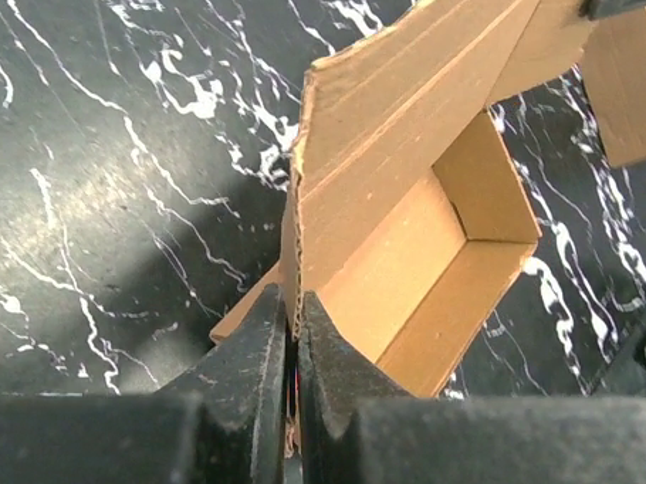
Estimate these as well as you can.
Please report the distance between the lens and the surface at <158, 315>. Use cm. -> ~26.2 centimetres.
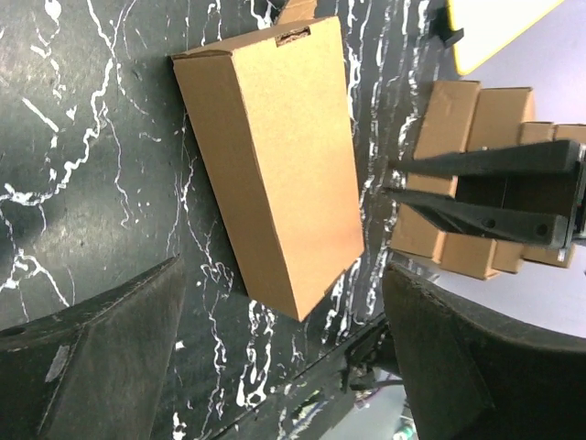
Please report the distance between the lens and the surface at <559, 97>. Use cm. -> ~60.3 centimetres.
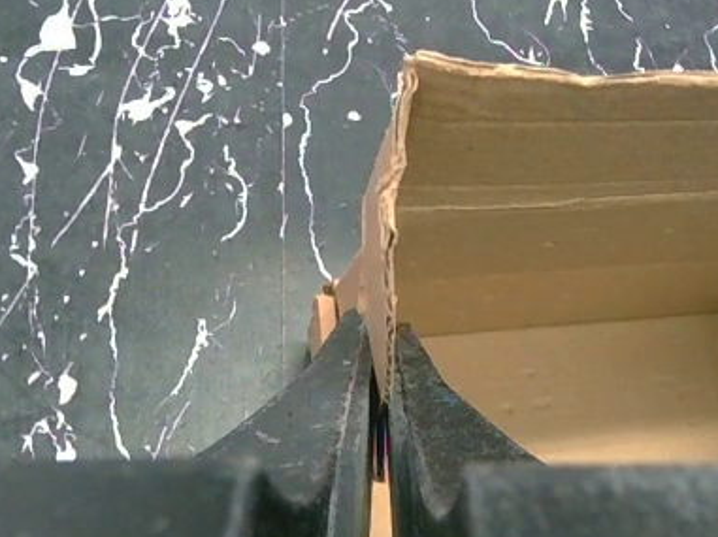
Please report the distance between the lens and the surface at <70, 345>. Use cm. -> ~24.8 centimetres.
